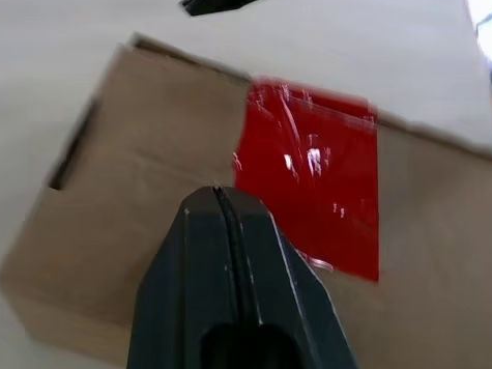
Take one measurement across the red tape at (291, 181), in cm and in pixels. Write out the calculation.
Actual size ≈ 3.8 cm
Edges: (235, 181), (377, 181)
Size in pixels = 377 - 235 = 142 px
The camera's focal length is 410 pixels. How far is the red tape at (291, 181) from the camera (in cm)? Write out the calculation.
Depth = focal length · actual size / size in pixels = 410 · 3.8 / 142 = 11.0 cm
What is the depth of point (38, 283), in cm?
8.5
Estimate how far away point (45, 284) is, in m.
0.085
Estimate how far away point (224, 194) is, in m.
0.089
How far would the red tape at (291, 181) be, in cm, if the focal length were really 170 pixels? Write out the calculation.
Depth = focal length · actual size / size in pixels = 170 · 3.8 / 142 = 4.5 cm
